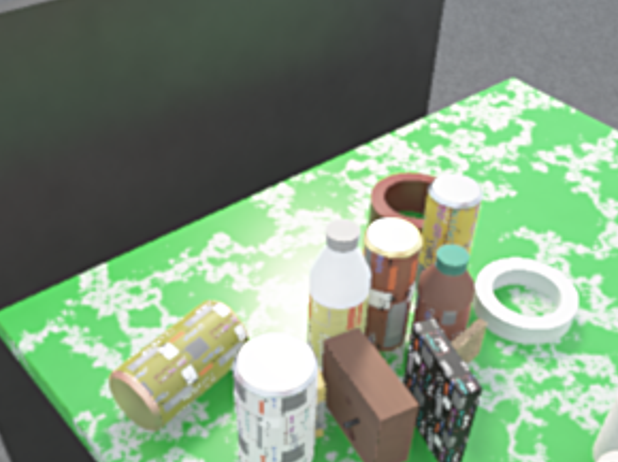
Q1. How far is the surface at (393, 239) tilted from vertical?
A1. 89 degrees

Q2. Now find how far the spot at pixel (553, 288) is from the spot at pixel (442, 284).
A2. 7.2 inches

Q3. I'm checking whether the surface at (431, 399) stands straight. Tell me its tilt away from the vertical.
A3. 0 degrees

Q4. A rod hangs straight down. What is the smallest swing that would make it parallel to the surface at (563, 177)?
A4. 90 degrees

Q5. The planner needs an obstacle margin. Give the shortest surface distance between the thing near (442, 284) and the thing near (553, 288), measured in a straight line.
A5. 1.3 inches

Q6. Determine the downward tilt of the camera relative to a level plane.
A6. 39 degrees

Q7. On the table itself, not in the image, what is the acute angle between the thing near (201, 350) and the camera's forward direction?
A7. 37 degrees

